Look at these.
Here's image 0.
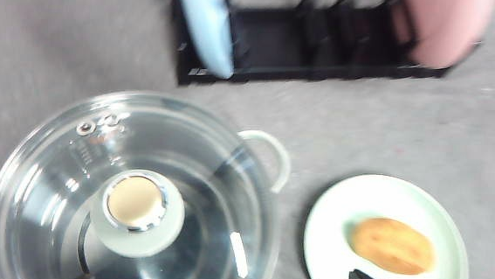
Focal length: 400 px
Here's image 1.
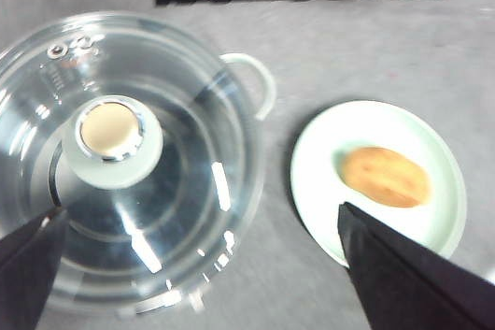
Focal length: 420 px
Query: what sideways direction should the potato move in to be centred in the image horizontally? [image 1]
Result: left
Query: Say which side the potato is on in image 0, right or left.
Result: right
